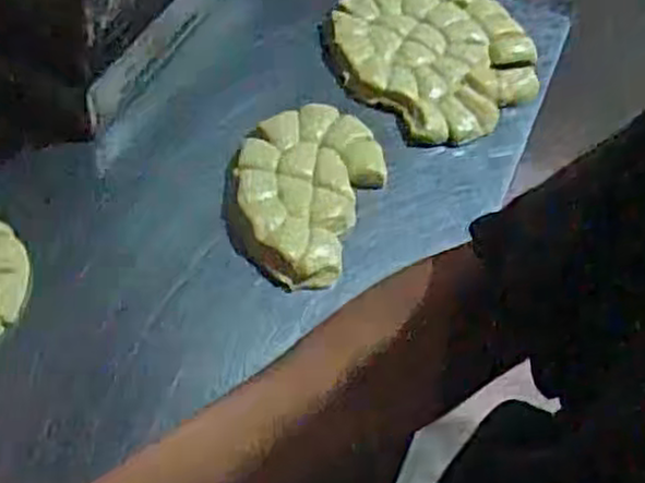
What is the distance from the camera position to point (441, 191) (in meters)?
0.703

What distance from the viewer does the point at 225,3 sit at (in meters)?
0.797

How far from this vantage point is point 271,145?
2.280 feet

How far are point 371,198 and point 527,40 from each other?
28.5 centimetres

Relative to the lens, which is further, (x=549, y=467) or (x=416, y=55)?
(x=416, y=55)

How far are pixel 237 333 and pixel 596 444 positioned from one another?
0.905 feet

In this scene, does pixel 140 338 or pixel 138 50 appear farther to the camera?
pixel 138 50

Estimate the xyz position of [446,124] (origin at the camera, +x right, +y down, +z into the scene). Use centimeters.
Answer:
(11.1, -10.4, 72.8)

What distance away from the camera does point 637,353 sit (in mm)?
411

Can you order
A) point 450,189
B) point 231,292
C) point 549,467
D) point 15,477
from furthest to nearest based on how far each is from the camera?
1. point 450,189
2. point 231,292
3. point 15,477
4. point 549,467

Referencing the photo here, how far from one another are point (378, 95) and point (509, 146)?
12.9cm

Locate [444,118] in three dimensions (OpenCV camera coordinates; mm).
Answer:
(109, -110, 725)

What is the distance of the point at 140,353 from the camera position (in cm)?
58.4

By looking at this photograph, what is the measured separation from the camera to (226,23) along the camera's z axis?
800 mm

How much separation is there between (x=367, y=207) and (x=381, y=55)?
0.594 feet

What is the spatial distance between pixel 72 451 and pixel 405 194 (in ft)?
1.106

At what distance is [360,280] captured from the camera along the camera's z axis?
0.634m

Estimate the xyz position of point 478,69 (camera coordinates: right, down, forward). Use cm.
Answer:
(15.0, -16.6, 78.6)

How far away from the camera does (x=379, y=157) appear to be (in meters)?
0.707

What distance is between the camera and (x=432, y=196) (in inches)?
27.43

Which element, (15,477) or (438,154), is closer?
(15,477)

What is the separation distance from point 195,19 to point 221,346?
0.343 meters

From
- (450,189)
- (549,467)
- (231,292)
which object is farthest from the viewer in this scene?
(450,189)
